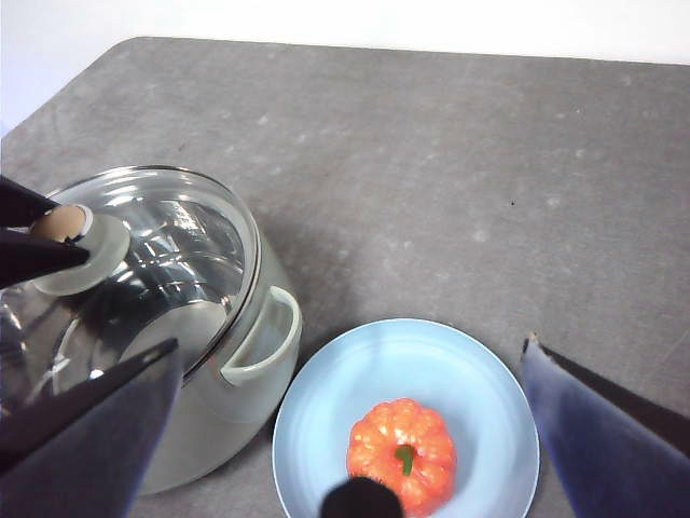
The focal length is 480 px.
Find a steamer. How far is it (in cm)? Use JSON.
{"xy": [233, 400], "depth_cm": 33.8}
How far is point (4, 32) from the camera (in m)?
1.06
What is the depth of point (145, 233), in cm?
44.5
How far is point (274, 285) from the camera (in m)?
0.36
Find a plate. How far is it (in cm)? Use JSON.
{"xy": [463, 390], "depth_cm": 40.1}
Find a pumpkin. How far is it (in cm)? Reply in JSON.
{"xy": [401, 441], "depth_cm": 33.2}
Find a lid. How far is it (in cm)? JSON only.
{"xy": [171, 254], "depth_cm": 45.9}
